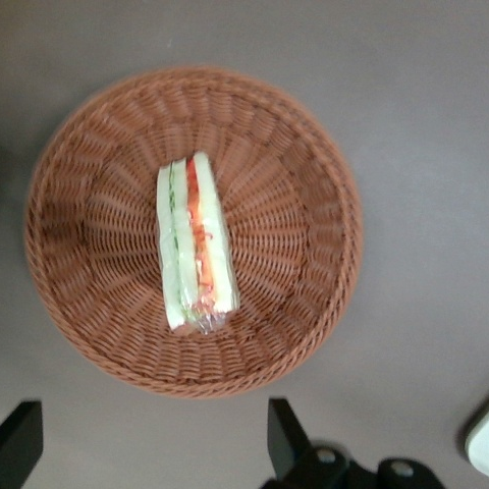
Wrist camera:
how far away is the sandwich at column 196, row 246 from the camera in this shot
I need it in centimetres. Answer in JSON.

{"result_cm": 28.9}

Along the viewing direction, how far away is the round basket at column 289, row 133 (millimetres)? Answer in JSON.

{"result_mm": 333}

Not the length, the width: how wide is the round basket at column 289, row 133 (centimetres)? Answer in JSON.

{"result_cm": 29.2}

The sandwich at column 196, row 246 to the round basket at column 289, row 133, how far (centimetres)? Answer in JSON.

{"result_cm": 13.0}

